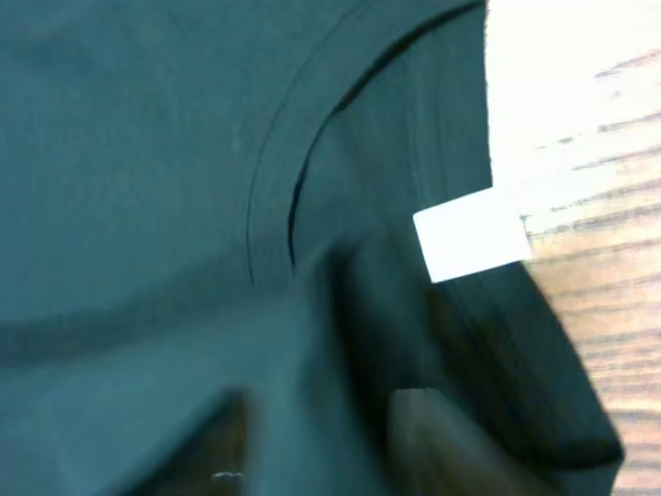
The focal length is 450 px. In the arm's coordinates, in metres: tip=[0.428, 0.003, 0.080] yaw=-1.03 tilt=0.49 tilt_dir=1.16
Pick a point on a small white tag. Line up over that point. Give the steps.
Small white tag: at (471, 229)
Where the gripper would land: (390, 326)
Offset right in the image ≈ 0.030 m
Offset up in the image ≈ 0.039 m
Image right, in the arm's axes = (cos(yaw), sin(yaw)) = (cos(-1.03), sin(-1.03)) = (0.515, -0.857)
Image up, in the arm's axes = (-sin(yaw), cos(yaw)) = (0.857, 0.515)
Move = offset right × image right + offset up × image up = 0.030 × (0.515, -0.857) + 0.039 × (0.857, 0.515) = (0.049, -0.006) m
Goal = tip + move = (0.428, 0.003) + (0.049, -0.006) = (0.477, -0.003) m
Length of the move = √(0.049² + (-0.006)²) = 0.049 m
Lined up to begin with (within 0.02 m)? 0.049 ≥ 0.02, so no
